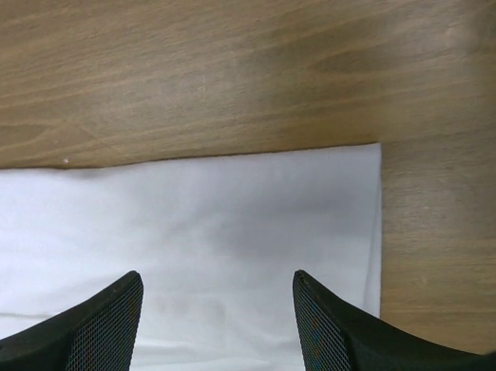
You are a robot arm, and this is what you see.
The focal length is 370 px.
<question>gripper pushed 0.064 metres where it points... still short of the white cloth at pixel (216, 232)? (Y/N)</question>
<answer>N</answer>
